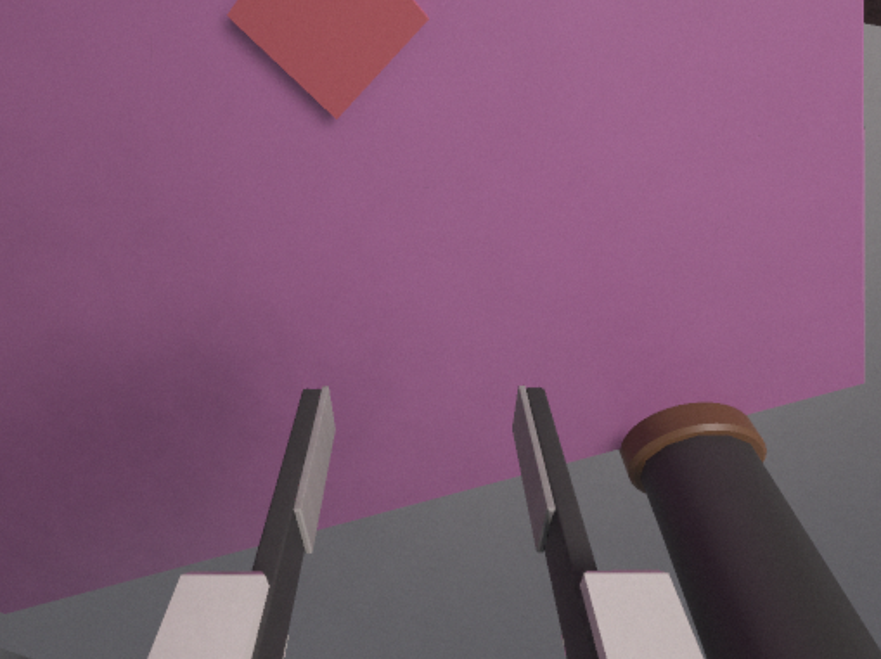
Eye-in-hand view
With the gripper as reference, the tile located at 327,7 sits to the left.
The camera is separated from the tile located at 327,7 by 17.9 cm.
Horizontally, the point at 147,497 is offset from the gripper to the left.
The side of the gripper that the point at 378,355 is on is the left.
